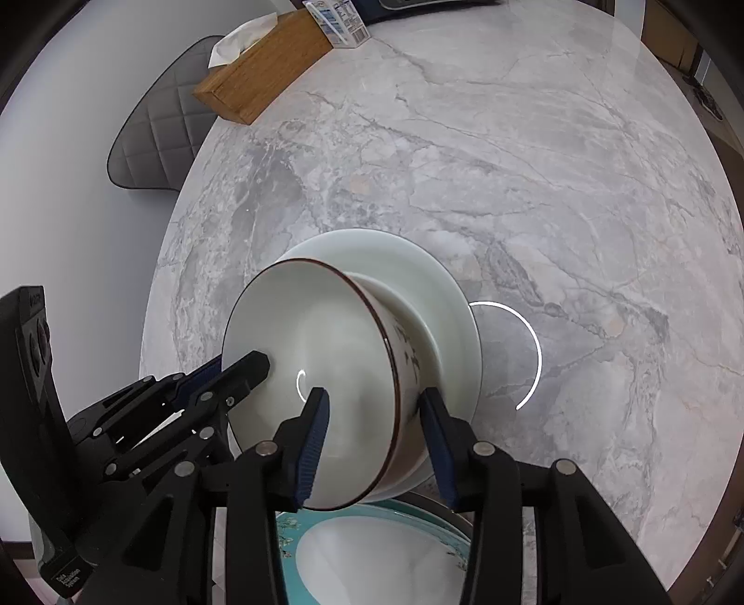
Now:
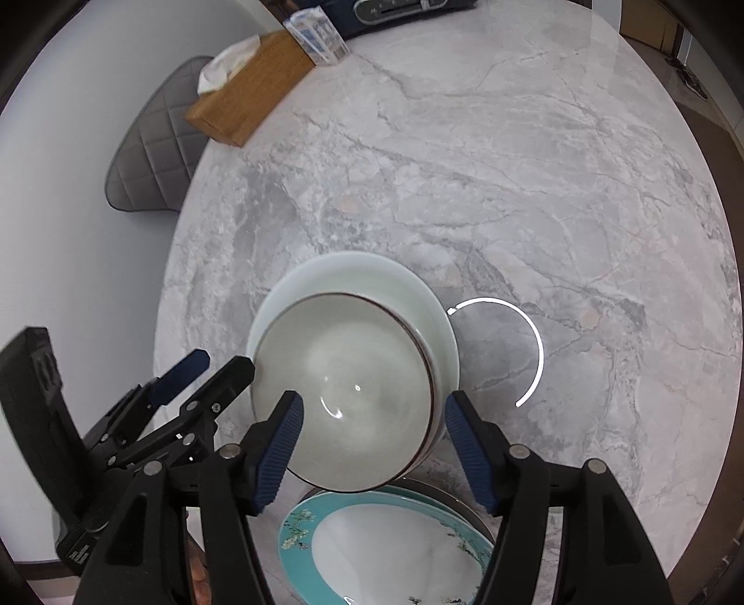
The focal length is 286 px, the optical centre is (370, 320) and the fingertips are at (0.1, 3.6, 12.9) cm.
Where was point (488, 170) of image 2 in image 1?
[514, 159]
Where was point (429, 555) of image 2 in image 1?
[411, 568]
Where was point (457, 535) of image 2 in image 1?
[457, 555]
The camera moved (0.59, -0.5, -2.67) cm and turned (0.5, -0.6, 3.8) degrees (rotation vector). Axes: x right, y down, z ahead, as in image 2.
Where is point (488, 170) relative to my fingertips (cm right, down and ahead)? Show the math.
Same point in image 1: (514, 159)
Lens distortion: too large to triangulate
Depth ≈ 21.8 cm
Right of the camera ≈ 10.8 cm
Down from the camera ≈ -13.8 cm
From the fingertips = (right, down, depth) − fingertips = (10.8, -13.8, 21.8) − (0.1, 3.6, 12.9) = (10.7, -17.4, 8.9) cm
If I closed now, would that point be between the fingertips? no
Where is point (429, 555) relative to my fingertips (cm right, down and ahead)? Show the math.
Same point in image 1: (411, 568)
Lens distortion: too large to triangulate
Depth ≈ 18.6 cm
Right of the camera ≈ 5.3 cm
Down from the camera ≈ 20.9 cm
From the fingertips = (right, down, depth) − fingertips = (5.3, 20.9, 18.6) − (0.1, 3.6, 12.9) = (5.2, 17.3, 5.7) cm
If I closed now, would that point be between the fingertips? no
